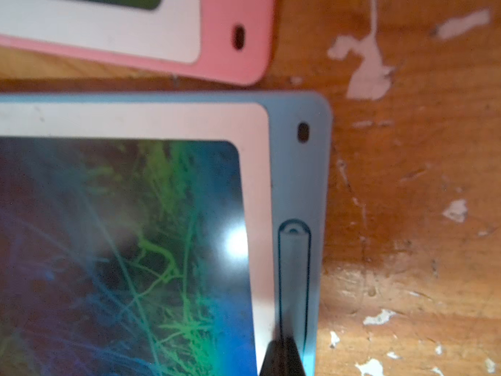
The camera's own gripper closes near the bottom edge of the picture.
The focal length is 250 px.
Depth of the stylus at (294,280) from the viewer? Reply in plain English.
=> The z-distance from the camera to the stylus at (294,280) is 8.3 cm.
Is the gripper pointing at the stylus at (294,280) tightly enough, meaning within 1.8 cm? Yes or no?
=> no
